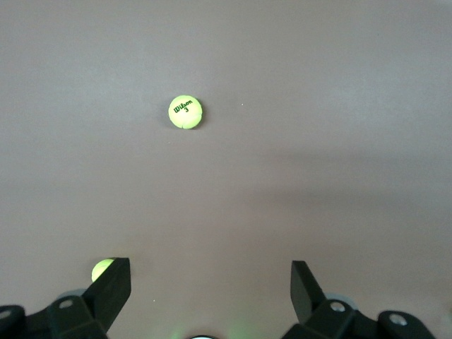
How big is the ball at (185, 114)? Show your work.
Real span ~ 6.6 cm
Opposite edges: (185, 95), (185, 128)
Span in pixels = 128 - 95 = 33 px
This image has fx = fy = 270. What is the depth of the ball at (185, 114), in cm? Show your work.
Distance = focal length * real span / span in pixels = 270 * 6.6 / 33 = 54.0 cm
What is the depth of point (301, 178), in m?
0.637
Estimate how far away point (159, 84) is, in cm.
59.3
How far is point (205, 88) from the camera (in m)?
0.596
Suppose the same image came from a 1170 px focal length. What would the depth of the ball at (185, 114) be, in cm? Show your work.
Distance = focal length * real span / span in pixels = 1170 * 6.6 / 33 = 234.0 cm
